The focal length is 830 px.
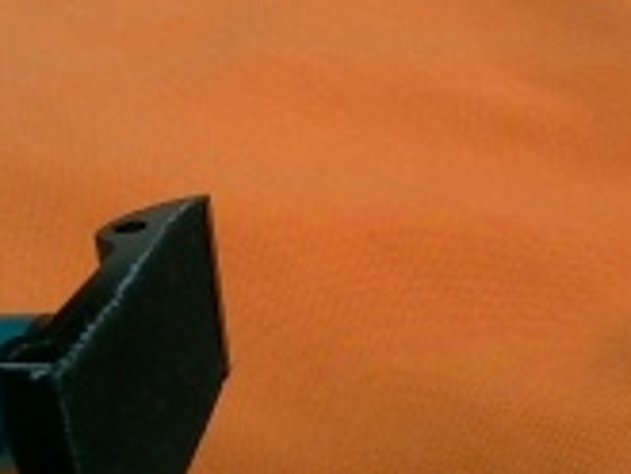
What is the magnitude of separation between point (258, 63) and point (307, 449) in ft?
0.36

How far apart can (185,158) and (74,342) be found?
129 mm

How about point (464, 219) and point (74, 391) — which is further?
point (464, 219)

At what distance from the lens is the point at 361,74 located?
0.710ft

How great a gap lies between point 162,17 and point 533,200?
11.7cm

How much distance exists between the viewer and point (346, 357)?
16.4 centimetres

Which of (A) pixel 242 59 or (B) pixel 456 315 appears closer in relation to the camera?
(B) pixel 456 315

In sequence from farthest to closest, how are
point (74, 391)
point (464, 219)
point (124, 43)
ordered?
point (124, 43)
point (464, 219)
point (74, 391)

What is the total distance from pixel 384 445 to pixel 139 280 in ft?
0.25

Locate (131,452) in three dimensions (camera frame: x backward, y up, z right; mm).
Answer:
(-87, -22, -18)

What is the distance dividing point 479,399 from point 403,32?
110 millimetres

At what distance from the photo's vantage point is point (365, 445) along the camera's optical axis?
0.500ft

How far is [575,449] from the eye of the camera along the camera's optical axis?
14.6cm

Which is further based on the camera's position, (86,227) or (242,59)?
(242,59)

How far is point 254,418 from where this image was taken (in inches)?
6.25

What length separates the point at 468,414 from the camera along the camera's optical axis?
6.03 inches

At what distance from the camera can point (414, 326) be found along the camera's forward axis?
0.17 meters

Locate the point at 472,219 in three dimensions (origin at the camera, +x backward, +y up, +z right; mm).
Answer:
(-184, 4, 35)

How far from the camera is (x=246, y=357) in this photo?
0.549 feet

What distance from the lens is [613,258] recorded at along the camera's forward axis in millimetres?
173

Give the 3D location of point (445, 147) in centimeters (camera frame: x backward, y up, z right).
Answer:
(-19.7, 2.1, 3.1)

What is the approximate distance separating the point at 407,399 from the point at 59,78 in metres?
0.13

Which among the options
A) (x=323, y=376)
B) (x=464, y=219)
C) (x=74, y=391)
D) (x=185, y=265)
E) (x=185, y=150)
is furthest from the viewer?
(x=185, y=150)
